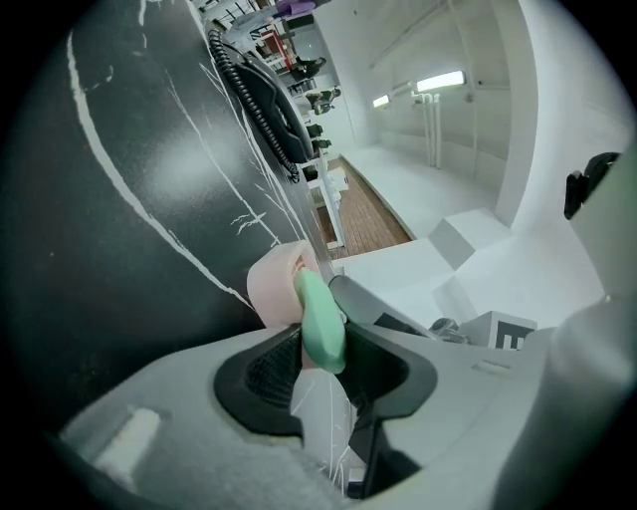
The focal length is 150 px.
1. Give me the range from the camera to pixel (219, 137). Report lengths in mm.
I'd estimate 93 mm.
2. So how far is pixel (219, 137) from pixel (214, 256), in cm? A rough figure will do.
They're about 10 cm apart.
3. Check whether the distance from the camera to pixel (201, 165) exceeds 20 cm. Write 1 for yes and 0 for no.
0
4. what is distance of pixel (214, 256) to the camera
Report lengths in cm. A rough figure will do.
Around 8 cm.
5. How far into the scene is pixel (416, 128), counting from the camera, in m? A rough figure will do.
Around 2.56 m.
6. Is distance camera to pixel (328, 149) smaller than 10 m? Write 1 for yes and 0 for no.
1
